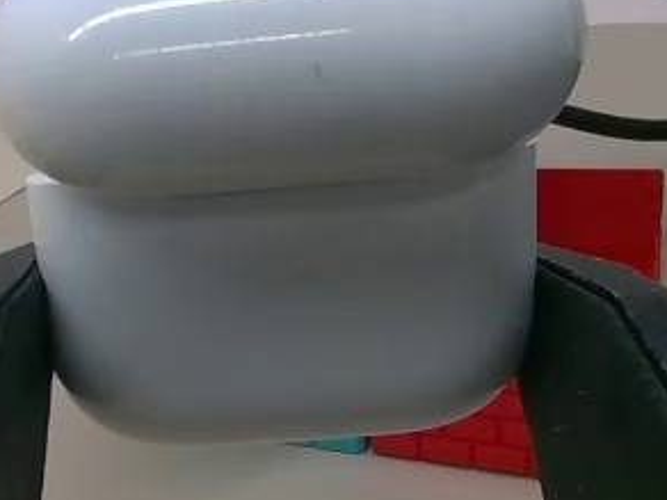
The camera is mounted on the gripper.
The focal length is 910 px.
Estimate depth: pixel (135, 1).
7.0cm

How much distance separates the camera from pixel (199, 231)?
8.2cm

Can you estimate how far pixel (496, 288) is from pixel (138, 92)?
3.9cm

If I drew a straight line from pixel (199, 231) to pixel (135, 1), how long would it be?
2.2cm

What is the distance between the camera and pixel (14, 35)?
6.9cm

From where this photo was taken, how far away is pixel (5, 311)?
7.8cm

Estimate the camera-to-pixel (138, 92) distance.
7.0cm

